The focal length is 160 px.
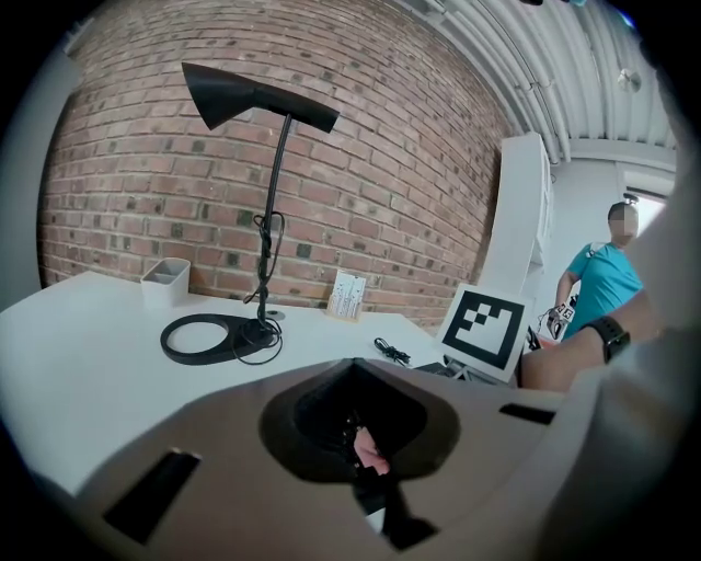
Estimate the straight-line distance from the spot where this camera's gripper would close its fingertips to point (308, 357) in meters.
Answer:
0.223

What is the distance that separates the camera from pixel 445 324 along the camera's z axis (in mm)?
124

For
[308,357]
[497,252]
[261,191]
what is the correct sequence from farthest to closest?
[497,252], [261,191], [308,357]

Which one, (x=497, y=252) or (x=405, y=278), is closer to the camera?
(x=405, y=278)

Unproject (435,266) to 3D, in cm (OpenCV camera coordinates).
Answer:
(39.4, -6.1, 72.3)

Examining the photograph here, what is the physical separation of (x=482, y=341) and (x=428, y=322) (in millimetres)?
820

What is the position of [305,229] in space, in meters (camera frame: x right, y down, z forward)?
(-0.133, -0.146, 0.458)

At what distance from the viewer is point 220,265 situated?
15.32 inches

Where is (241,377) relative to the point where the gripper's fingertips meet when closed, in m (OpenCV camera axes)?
(-0.171, 0.093, 0.089)

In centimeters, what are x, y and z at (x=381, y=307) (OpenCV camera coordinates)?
(12.4, 11.1, 65.6)

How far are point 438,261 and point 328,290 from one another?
535mm

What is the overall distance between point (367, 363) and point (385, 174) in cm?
58.4

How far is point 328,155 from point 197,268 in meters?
0.495

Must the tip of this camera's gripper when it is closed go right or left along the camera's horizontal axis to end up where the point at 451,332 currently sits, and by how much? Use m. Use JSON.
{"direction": "right", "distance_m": 0.073}

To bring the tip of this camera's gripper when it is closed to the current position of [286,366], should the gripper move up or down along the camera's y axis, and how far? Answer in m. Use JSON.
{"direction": "down", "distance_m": 0.095}

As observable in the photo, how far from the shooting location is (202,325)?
265 millimetres

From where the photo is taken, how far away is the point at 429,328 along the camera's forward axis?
2.794 ft

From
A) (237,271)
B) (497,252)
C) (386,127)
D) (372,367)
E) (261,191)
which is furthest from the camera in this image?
(497,252)

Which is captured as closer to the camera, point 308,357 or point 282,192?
point 308,357

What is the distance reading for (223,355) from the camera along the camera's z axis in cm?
21.3

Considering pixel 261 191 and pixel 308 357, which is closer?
pixel 308 357

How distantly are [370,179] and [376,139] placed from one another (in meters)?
0.145

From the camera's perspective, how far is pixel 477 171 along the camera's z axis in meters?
0.678

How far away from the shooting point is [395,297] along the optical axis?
2.206ft

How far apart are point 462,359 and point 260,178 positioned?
53.5cm

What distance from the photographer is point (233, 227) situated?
14.91 inches

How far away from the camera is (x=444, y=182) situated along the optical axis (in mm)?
606
